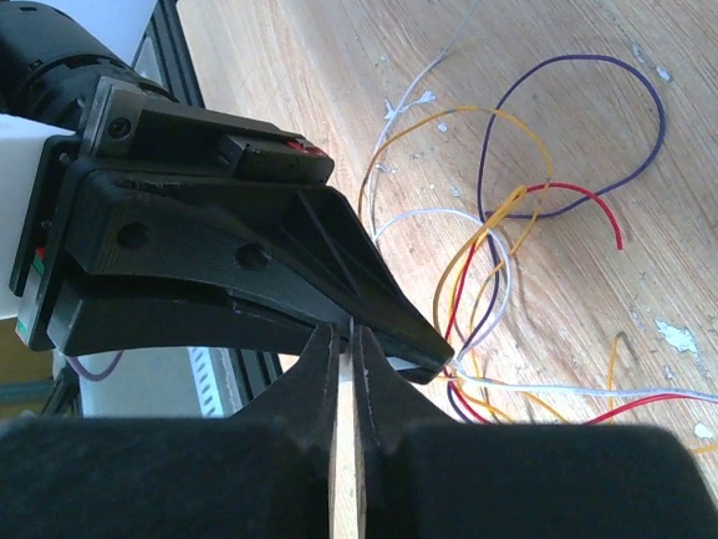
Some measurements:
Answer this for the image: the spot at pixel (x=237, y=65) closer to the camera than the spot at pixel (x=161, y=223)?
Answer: nope
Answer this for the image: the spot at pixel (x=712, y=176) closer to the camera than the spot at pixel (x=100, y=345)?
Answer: nope
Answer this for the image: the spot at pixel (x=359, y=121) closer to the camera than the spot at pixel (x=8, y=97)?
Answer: nope
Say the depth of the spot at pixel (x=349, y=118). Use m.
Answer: It's about 0.339 m away.
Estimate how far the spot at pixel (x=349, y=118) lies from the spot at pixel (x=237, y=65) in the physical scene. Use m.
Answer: Roughly 0.188 m in a straight line.
